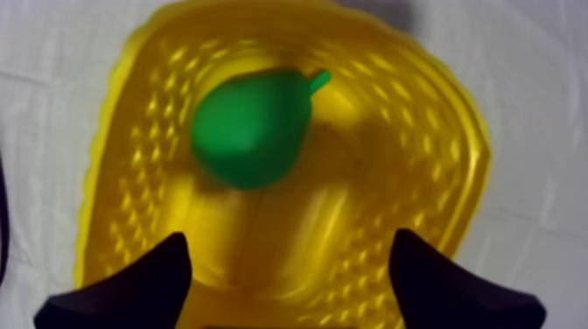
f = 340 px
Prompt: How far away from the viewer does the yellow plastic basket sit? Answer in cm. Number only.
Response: 22.3

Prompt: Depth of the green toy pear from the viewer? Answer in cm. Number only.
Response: 19.0

